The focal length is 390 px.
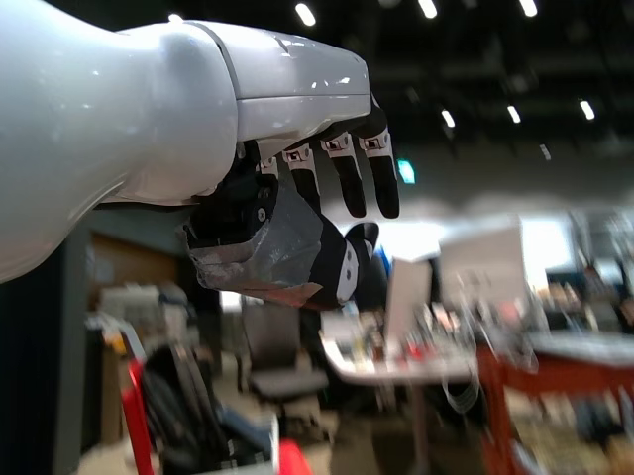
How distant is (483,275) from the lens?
1638 millimetres

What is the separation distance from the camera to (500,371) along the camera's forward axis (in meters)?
1.110

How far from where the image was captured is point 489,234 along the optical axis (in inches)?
64.08

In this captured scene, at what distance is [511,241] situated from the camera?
1.535 meters
